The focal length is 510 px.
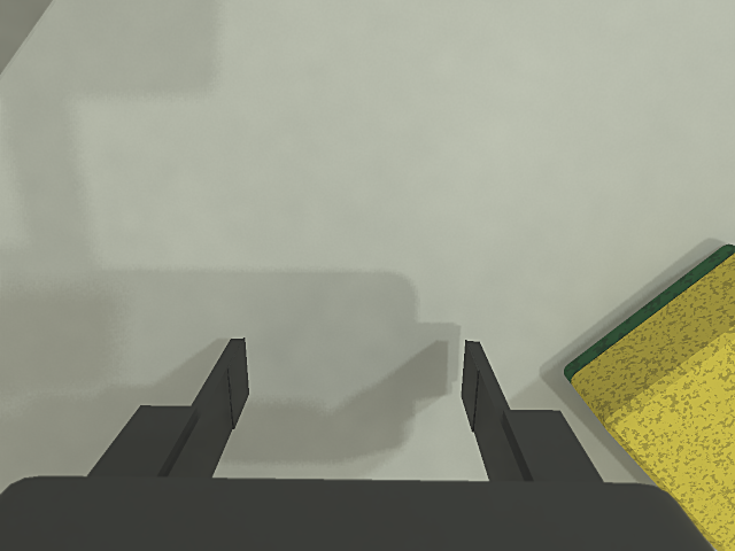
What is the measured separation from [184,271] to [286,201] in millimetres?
43

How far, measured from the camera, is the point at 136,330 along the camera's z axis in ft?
0.585

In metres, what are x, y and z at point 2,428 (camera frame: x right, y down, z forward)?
(-0.135, 0.057, 0.190)

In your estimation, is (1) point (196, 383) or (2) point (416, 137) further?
(1) point (196, 383)

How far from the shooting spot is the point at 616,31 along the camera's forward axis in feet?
0.494

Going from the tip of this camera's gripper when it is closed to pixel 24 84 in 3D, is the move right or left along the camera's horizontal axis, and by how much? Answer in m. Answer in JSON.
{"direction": "left", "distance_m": 0.100}

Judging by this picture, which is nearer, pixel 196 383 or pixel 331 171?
pixel 331 171

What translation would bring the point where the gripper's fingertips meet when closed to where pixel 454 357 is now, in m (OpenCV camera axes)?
(0.035, -0.001, 0.012)

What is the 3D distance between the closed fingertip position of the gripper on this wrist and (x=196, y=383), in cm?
6.0

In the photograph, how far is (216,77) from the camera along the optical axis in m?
0.154

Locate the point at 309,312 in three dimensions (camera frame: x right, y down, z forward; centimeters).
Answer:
(-2.0, 1.3, 17.6)

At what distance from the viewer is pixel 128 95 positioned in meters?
0.156

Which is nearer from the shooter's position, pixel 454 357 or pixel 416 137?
pixel 416 137

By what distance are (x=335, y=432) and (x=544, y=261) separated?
0.097 metres

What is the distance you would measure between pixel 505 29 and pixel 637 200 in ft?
0.225

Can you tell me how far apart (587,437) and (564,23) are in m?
0.143

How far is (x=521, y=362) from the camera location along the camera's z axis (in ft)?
0.596

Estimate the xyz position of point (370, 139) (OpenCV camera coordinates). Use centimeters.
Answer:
(0.1, -4.2, 16.0)

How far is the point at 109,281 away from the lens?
17.3 centimetres

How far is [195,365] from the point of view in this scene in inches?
7.17

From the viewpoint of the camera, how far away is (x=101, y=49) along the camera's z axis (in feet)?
0.499

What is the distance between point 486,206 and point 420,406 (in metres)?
0.076

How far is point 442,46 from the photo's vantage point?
15.2 centimetres
